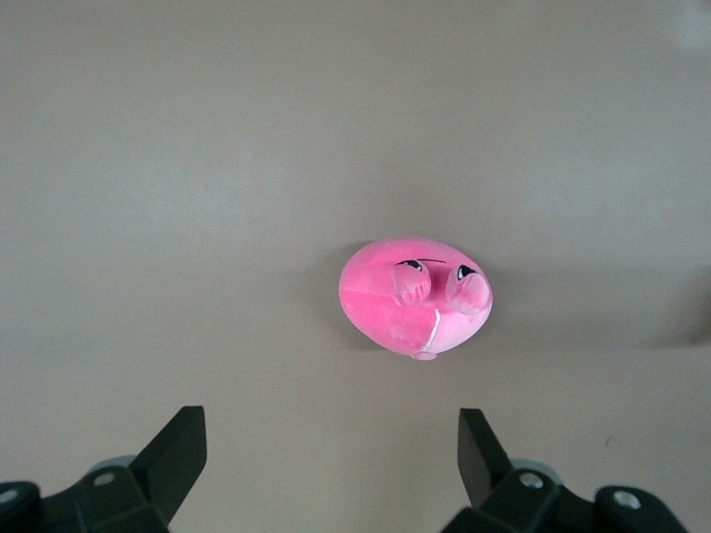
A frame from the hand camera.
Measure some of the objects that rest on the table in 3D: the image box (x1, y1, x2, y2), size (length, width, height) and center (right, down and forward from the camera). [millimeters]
pink plush toy: [339, 238, 493, 360]; [150, 148, 181]; [64, 34, 530] mm

